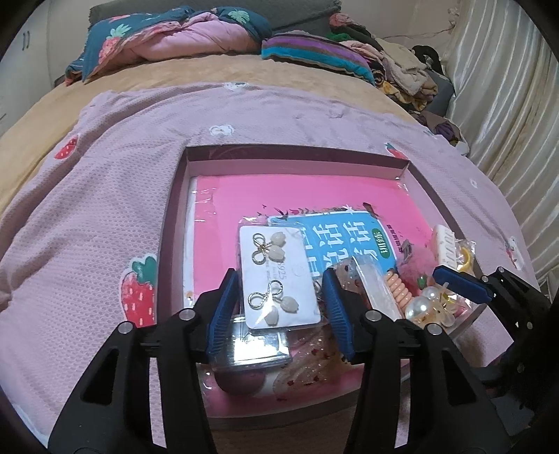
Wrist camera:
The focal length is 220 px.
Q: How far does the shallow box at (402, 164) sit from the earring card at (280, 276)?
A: 26.5 centimetres
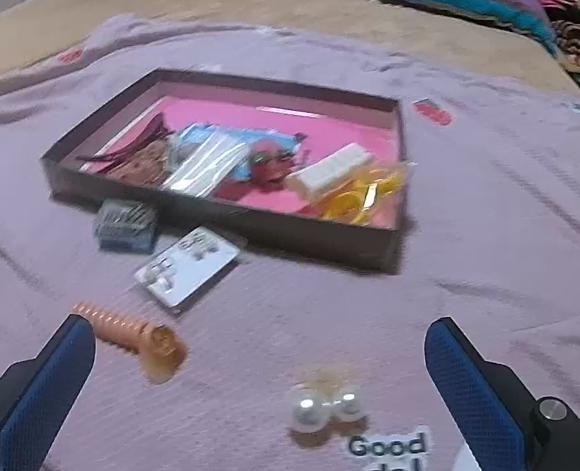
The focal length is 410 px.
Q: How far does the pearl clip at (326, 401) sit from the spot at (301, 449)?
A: 3.1 centimetres
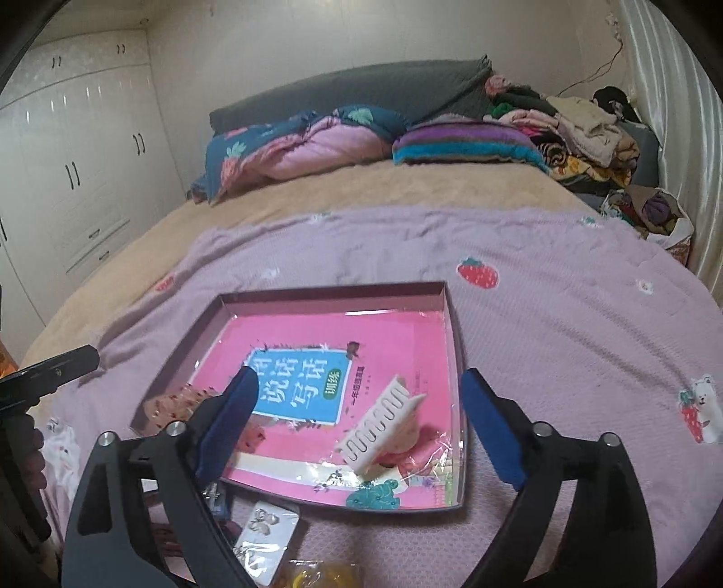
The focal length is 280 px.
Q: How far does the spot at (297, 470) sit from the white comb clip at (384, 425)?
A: 8.4 centimetres
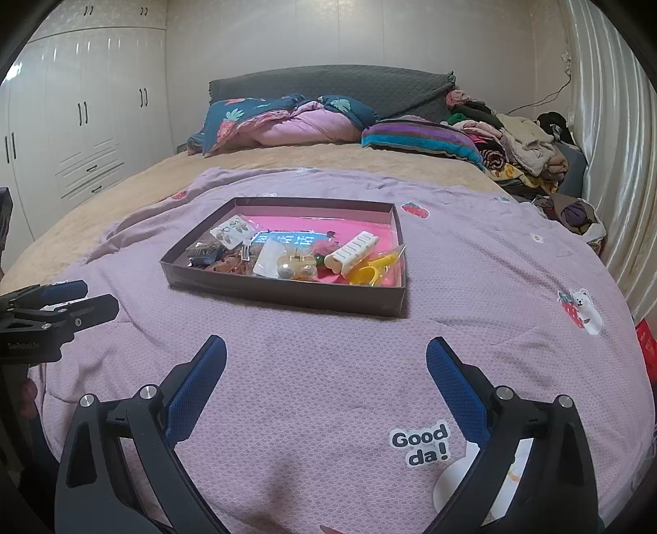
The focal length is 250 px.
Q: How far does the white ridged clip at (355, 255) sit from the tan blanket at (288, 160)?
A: 76.4 centimetres
